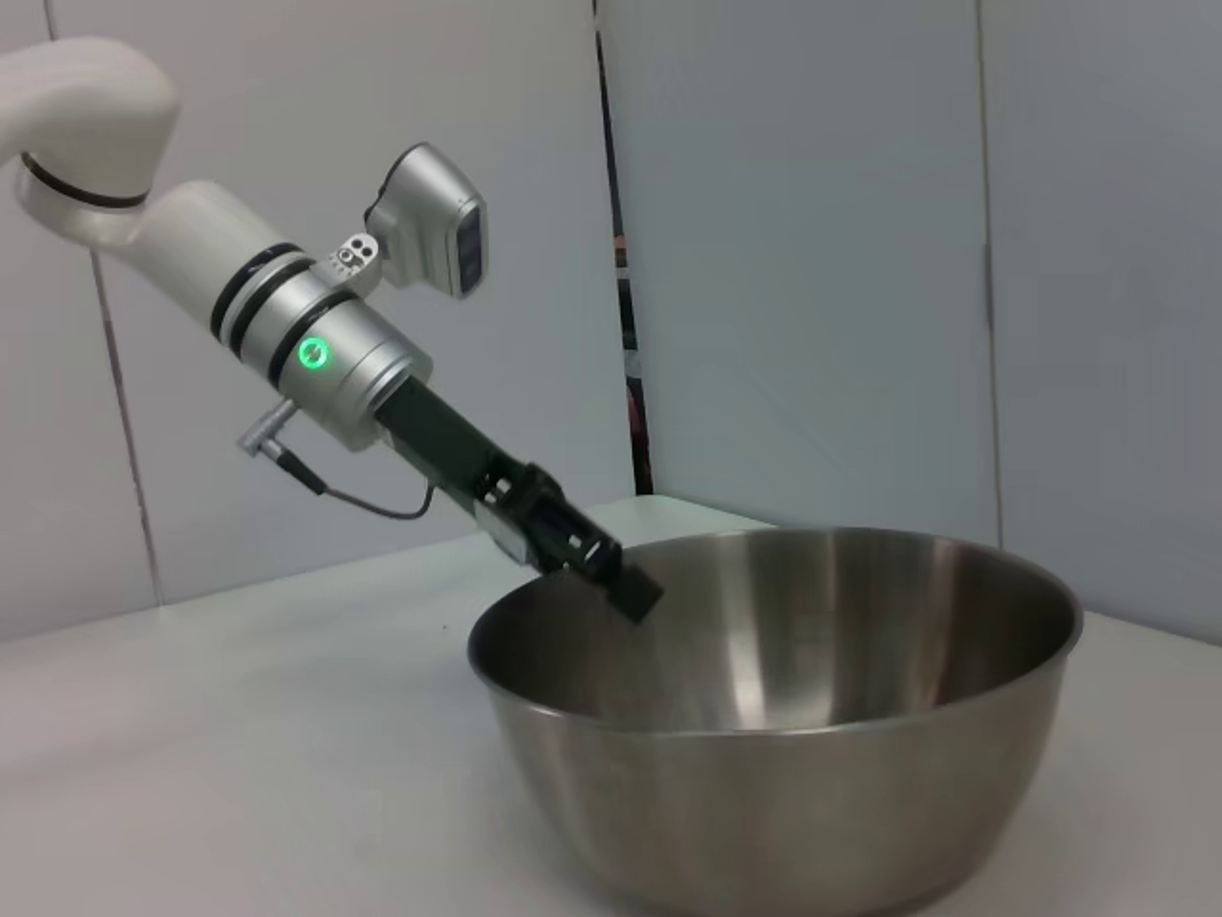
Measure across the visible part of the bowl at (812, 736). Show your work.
Actual size ≈ 17.8 cm
Edge pixels: (501, 723), (1051, 723)
Size in pixels = 1051 - 501 = 550 px
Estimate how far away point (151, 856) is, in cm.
47.8
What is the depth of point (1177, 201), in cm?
54.8
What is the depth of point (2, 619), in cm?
79.6
